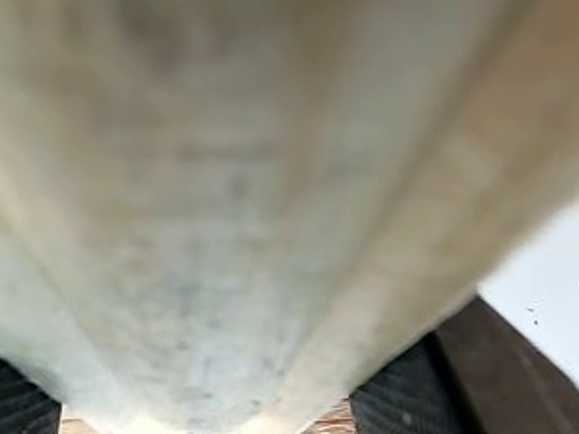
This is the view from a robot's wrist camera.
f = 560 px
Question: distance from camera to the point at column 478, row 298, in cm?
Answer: around 7.4cm

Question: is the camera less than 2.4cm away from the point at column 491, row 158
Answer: no

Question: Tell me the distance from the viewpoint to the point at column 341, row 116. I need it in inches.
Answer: around 1.6in

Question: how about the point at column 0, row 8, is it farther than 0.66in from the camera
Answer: yes

